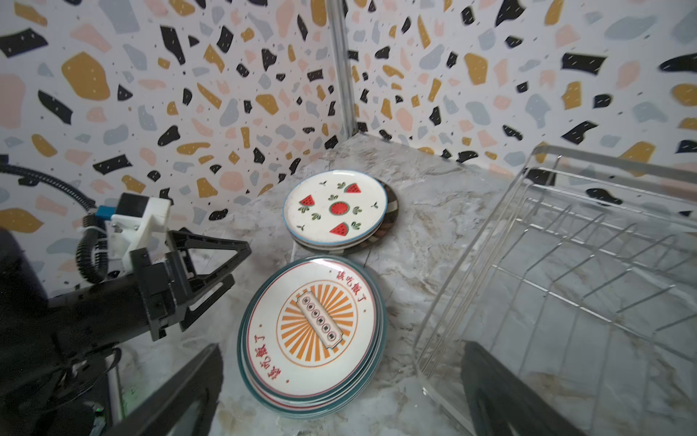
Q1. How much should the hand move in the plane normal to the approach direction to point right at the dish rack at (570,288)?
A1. 0.312m right, 0.145m down

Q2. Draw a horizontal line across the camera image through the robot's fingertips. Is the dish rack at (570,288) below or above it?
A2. above

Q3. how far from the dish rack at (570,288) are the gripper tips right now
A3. 0.398m

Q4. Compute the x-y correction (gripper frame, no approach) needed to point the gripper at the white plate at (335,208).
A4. 0.020m left, 0.114m down

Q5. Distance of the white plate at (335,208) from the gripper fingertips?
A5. 0.396m

